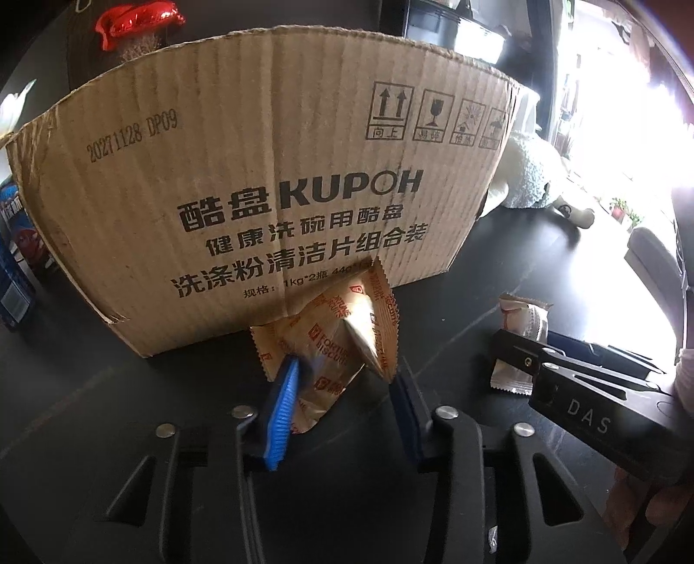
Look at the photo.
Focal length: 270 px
[request] I need the depth offset of point column 551, row 188 relative to the brown cardboard box near column 277, row 182, please.
A: 8.1 centimeters
B: 5.4 centimeters
C: 18.8 centimeters
D: 12.4 centimeters
[reply] C
[request] Where along the depth axis is the orange-gold fortune biscuit packet near column 338, row 342, counting from the camera?
A: 11.0 centimeters
B: 3.5 centimeters
C: 6.2 centimeters
[reply] A
[request] From this vantage point, how far off is point column 318, row 394?
A: 16.3 centimeters
B: 11.6 centimeters
[reply] B
[request] Need to know the nearer one: point column 459, row 191 or point column 425, row 482.
A: point column 459, row 191
B: point column 425, row 482
[reply] B
[request] Looking at this photo, would you say point column 535, row 346 is nearer to the camera than point column 302, row 150?
A: No
B: Yes
[reply] A
